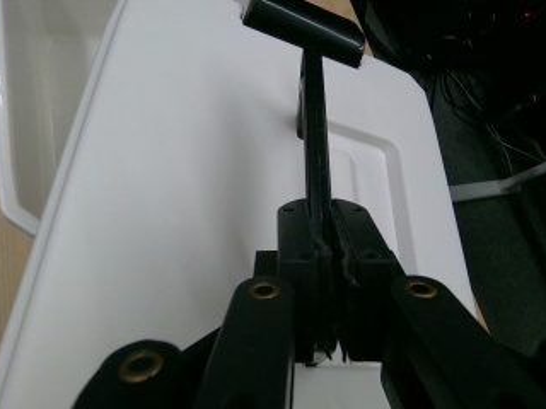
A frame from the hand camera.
[INFO] depth offset pixel (253, 184) relative to pixel (355, 256): 12.5 cm
[INFO] pixel (287, 276) distance from lens: 7.7 cm
[INFO] more remote of pixel (313, 319) and pixel (488, 305): Pixel (488, 305)
[INFO] true distance pixel (355, 256) to pixel (442, 123): 171.9 cm
[INFO] excess range of pixel (442, 123) relative to pixel (79, 60): 123.6 cm
[INFO] estimated 3D distance, pixel (313, 319) to pixel (488, 305): 153.4 cm
[INFO] distance between pixel (253, 184) and pixel (287, 276): 12.8 cm
